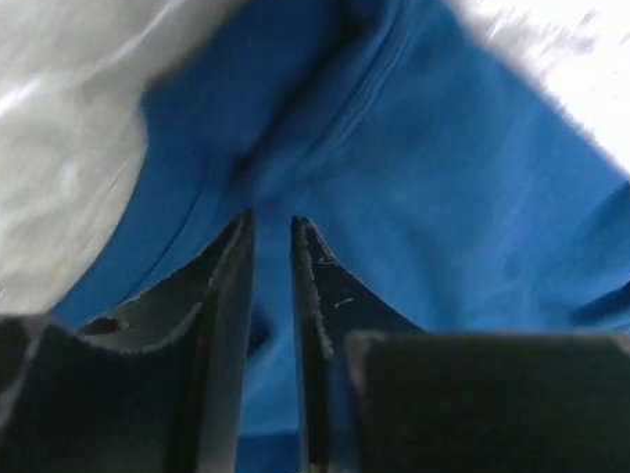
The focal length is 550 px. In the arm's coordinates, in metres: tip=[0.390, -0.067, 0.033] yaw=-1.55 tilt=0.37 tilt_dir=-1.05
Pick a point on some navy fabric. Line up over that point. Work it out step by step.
Navy fabric: pixel (343, 106)
Going straight down, the gripper lands at: (260, 196)
Gap right in the image ≈ 0.024 m
Gap up in the image ≈ 0.028 m
Image right, in the arm's axes = (cos(yaw), sin(yaw)) = (cos(-1.55), sin(-1.55)) = (0.021, -1.000)
Image up, in the arm's axes = (-sin(yaw), cos(yaw)) = (1.000, 0.021)
Move = gap right × image right + gap up × image up = 0.024 × (0.021, -1.000) + 0.028 × (1.000, 0.021) = (0.029, -0.023) m
New position = tip + move = (0.390, -0.067) + (0.029, -0.023) = (0.419, -0.090) m
Length of the move = √(0.029² + (-0.023)²) = 0.037 m
Lined up before the move (within 0.02 m)? 0.037 ≥ 0.02, so no
